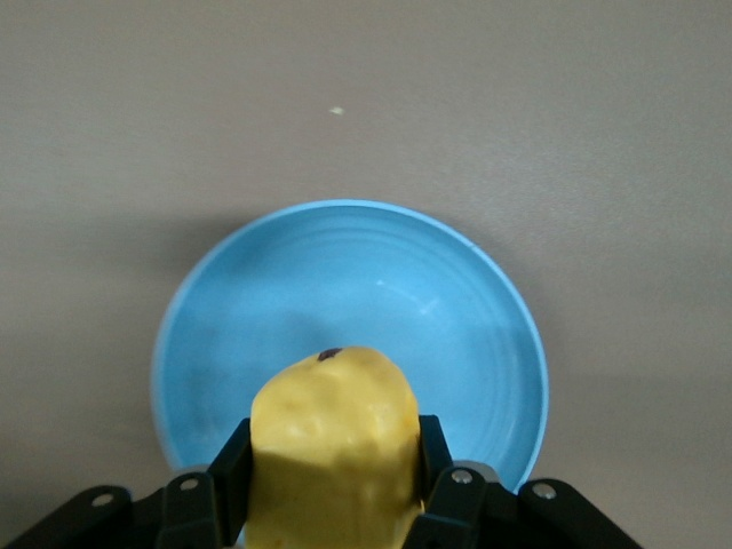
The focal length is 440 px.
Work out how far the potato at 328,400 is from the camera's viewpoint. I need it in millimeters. 128
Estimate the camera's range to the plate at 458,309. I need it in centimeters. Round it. 22
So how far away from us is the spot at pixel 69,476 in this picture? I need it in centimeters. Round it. 26
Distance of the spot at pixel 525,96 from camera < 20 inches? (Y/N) Y
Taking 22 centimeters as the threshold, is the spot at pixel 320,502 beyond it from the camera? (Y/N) N
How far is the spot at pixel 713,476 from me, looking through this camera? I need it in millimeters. 236
